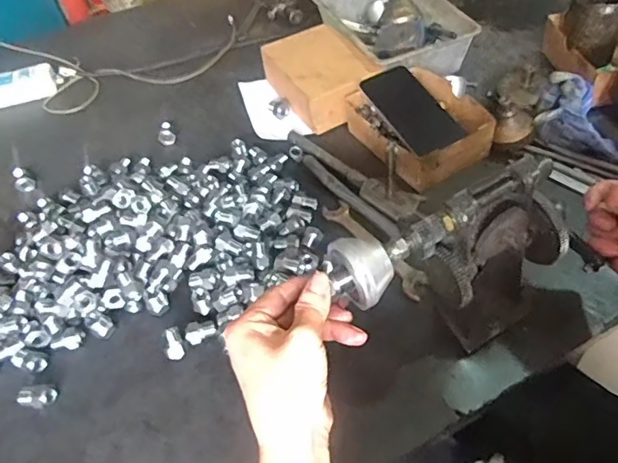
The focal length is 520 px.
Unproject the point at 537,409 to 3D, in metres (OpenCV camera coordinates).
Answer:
(0.268, 0.209, 0.591)

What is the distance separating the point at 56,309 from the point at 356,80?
472 millimetres

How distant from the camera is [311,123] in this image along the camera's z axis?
75.4 centimetres

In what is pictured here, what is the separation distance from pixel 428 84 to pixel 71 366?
561 mm

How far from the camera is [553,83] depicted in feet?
2.13

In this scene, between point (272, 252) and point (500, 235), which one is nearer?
point (500, 235)

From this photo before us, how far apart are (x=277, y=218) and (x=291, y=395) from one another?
31.1 cm

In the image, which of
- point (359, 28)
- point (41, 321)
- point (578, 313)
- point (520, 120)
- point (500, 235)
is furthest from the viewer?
point (359, 28)

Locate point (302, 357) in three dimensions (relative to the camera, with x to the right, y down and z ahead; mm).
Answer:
(-3, 79, 326)

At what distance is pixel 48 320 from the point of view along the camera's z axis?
1.866 ft

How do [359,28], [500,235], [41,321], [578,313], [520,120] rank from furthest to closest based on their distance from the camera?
[359,28], [520,120], [41,321], [578,313], [500,235]

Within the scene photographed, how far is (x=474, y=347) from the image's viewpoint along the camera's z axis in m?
0.50

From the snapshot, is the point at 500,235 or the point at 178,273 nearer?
the point at 500,235

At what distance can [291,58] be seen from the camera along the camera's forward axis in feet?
2.58

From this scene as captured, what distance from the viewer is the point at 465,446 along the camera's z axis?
585mm

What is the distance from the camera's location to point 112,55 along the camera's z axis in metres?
1.09

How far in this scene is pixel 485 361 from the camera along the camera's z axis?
0.50 meters

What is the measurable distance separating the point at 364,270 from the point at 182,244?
0.29 metres

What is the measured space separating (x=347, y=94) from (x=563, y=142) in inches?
11.42

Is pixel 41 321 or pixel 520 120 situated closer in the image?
pixel 41 321

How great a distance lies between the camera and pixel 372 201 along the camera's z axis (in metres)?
0.64

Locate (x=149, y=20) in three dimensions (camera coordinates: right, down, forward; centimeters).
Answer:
(-32.0, -42.8, 110.0)

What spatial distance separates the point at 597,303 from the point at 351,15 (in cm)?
63.1
